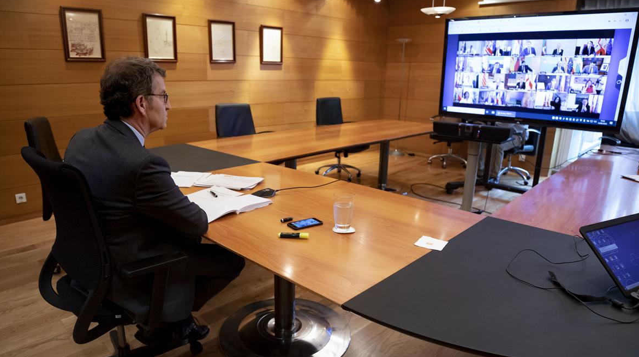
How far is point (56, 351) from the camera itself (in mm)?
2160

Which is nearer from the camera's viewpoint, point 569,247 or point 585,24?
point 569,247

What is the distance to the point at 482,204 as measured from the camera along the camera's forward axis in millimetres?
4709

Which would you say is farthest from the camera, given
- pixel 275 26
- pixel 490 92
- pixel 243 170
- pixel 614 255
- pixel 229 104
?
pixel 275 26

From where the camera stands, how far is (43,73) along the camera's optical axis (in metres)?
3.80

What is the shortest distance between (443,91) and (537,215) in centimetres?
207

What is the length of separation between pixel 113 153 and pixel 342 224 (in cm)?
90

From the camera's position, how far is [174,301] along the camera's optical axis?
5.16 feet

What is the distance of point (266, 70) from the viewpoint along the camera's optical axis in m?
5.72

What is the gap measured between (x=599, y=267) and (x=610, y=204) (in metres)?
0.98

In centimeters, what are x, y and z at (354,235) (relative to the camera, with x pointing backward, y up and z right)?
(-166, -23, 14)

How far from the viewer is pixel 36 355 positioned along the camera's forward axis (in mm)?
2131

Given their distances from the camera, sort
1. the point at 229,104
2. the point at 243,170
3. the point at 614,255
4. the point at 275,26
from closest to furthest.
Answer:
the point at 614,255
the point at 243,170
the point at 229,104
the point at 275,26

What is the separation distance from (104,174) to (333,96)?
18.2 ft

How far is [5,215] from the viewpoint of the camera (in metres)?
3.83

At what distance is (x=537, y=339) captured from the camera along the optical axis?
3.37 feet

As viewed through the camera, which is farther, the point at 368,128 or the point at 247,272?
the point at 368,128

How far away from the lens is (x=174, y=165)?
2782mm

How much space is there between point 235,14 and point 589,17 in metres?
3.76

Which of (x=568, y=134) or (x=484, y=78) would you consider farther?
(x=568, y=134)

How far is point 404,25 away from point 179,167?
5.67 metres

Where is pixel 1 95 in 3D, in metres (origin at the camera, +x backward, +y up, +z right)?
(-3.61, 0.73, -2.77)

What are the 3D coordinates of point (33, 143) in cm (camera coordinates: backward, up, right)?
(-248, 21, -171)
